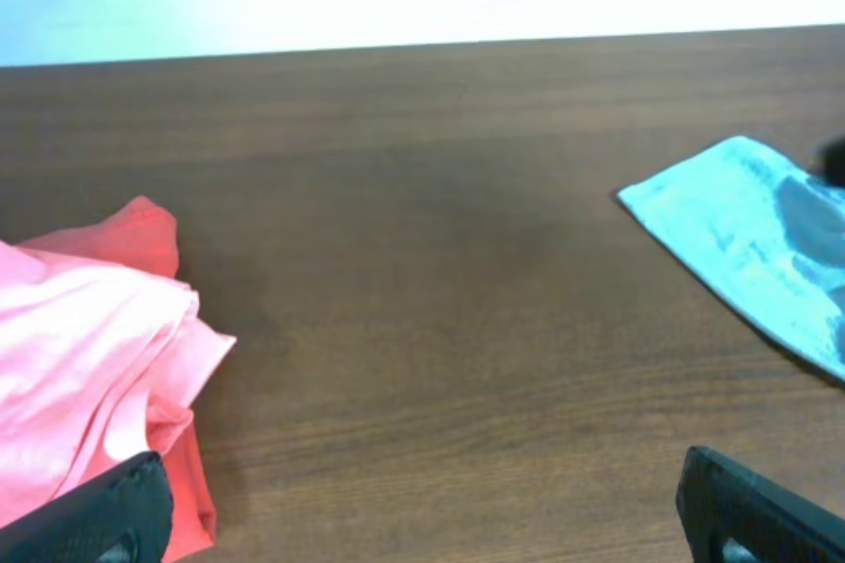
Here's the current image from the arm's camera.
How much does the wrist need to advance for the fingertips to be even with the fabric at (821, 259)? 30.4 centimetres.
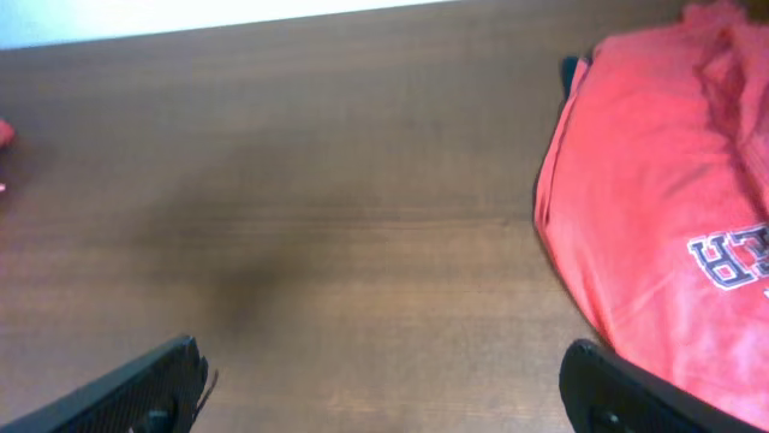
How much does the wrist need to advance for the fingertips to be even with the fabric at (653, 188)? 30.2 centimetres.
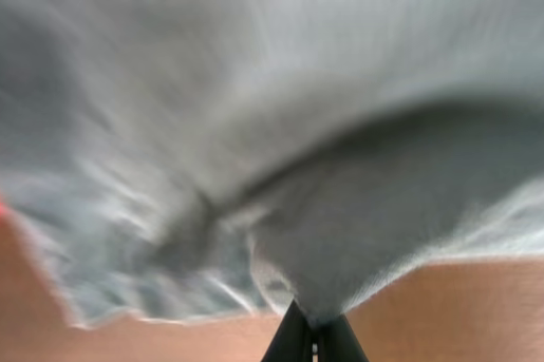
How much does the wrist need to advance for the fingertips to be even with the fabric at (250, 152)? 4.7 centimetres.
